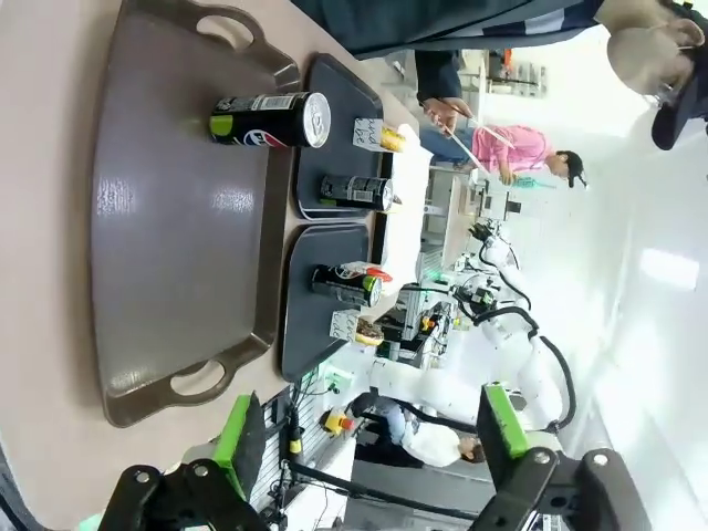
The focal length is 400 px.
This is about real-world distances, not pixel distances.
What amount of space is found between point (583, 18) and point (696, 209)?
2803mm

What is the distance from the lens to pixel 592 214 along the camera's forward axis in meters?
3.830

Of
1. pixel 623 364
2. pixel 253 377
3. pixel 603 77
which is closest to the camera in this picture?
pixel 253 377

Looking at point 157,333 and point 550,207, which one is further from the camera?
point 550,207

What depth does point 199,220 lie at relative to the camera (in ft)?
1.299

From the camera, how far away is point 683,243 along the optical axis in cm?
237.4

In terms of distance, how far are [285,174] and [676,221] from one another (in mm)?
3382

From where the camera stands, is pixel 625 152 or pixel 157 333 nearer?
pixel 157 333

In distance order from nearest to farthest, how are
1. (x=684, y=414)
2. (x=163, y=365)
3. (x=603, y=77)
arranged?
(x=163, y=365) → (x=684, y=414) → (x=603, y=77)

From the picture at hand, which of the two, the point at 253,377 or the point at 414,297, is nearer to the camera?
the point at 253,377

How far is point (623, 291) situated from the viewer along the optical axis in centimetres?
323.8

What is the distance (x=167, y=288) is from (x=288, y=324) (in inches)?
10.57

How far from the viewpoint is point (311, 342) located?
28.13 inches

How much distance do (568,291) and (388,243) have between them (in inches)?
154.42

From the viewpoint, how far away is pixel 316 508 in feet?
4.057

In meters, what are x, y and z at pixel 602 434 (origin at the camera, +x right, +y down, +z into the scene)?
(2.221, 1.458, 2.898)

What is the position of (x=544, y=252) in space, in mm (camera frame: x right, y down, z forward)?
(2157, -209, 4189)

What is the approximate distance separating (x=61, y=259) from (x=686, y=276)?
339.1 cm

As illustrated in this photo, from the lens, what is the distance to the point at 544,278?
166.34 inches

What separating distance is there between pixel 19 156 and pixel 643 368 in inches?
143.69

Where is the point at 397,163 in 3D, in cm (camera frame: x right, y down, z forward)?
(10.2, -25.2, 91.1)

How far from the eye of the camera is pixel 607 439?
2.784 metres

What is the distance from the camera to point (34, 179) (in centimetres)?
21.6
